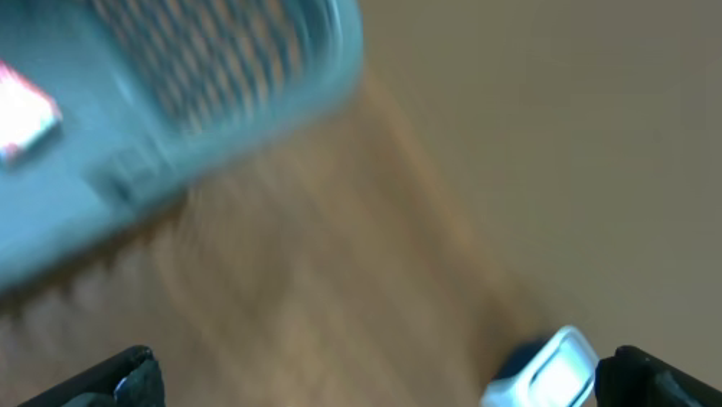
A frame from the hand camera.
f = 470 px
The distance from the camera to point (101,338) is 40.8 cm.
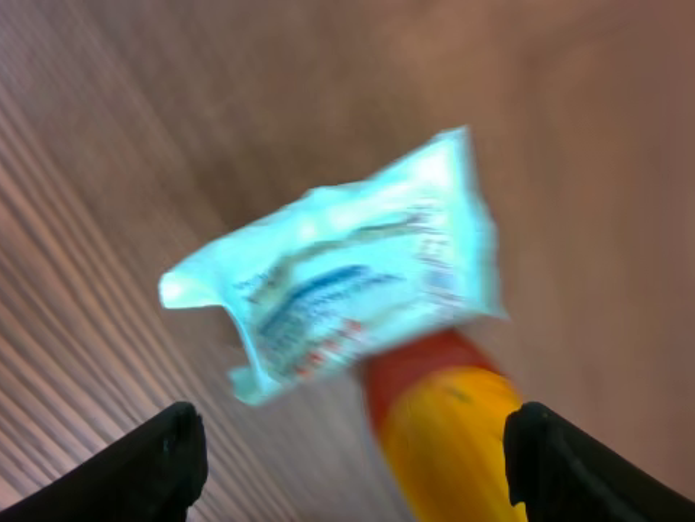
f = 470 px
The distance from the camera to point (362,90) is 18.4 cm.
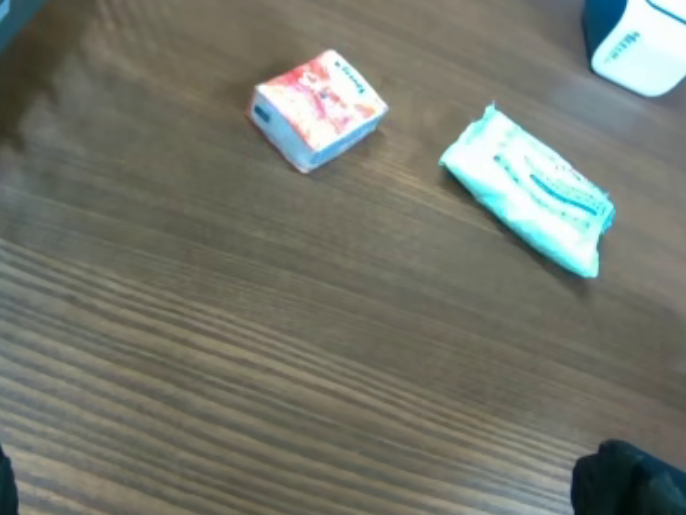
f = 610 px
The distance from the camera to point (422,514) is 29.1 cm.
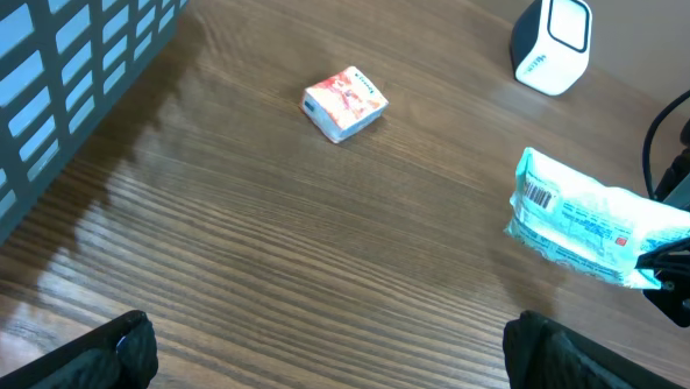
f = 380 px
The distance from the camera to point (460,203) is 38.8 cm.
